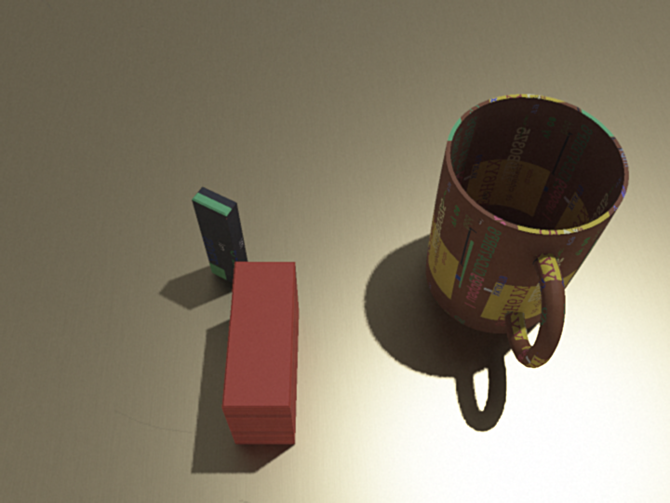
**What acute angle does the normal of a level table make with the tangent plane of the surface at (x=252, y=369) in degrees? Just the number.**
90

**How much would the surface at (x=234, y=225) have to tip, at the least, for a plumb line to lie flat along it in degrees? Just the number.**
0

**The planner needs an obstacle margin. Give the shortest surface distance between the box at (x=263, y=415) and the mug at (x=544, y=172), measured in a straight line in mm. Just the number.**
72

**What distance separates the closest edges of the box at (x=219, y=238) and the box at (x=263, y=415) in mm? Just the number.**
15

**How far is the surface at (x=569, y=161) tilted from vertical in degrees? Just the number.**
1

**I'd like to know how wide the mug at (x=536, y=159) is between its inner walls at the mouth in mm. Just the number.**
77

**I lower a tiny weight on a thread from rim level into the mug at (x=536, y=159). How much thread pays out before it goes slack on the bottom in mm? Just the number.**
95

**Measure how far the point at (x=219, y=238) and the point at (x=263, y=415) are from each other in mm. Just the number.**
97

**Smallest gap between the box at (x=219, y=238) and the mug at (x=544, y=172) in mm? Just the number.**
97

